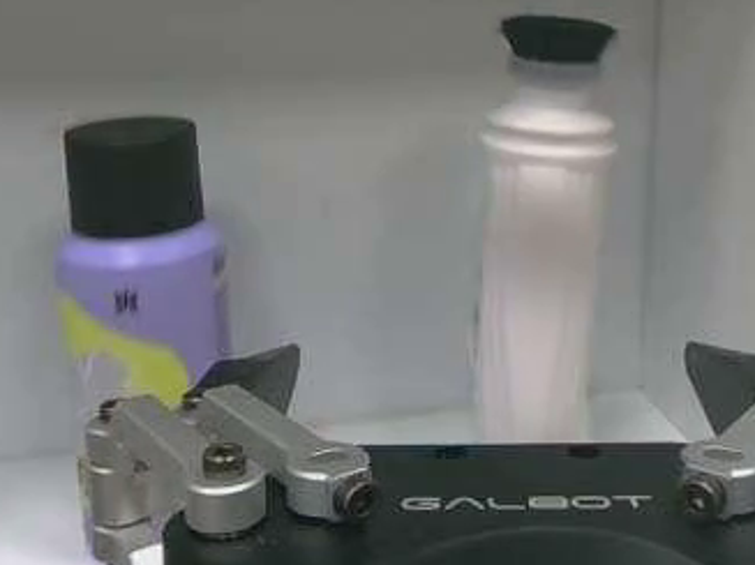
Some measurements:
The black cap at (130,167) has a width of 0.03 m.
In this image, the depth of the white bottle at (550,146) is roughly 0.25 m.
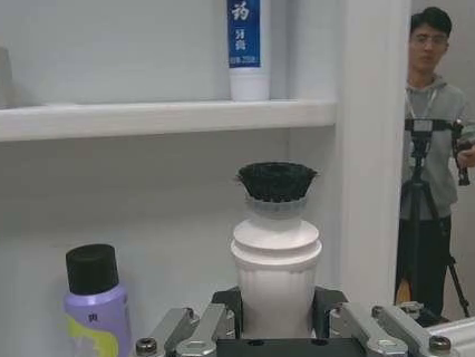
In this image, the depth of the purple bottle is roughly 0.31 m.
